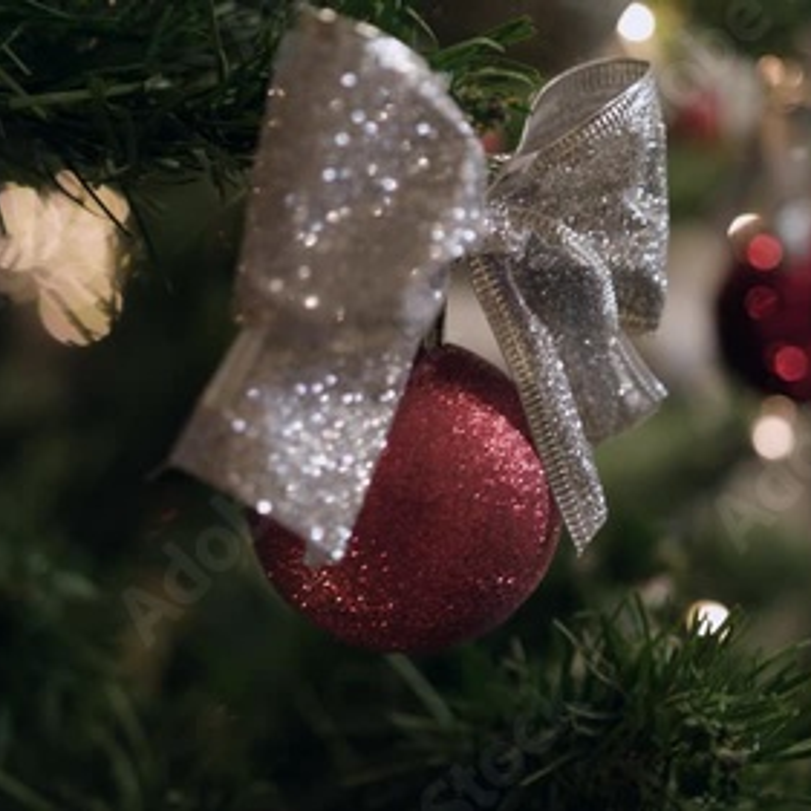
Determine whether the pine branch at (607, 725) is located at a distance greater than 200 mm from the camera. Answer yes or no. Yes
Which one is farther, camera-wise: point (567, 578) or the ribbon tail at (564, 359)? Point (567, 578)
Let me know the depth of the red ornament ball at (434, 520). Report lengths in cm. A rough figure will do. 44 cm
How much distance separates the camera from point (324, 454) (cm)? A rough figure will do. 41 cm
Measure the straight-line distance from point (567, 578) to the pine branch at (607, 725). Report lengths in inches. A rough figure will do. 5 in
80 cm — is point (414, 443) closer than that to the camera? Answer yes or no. Yes
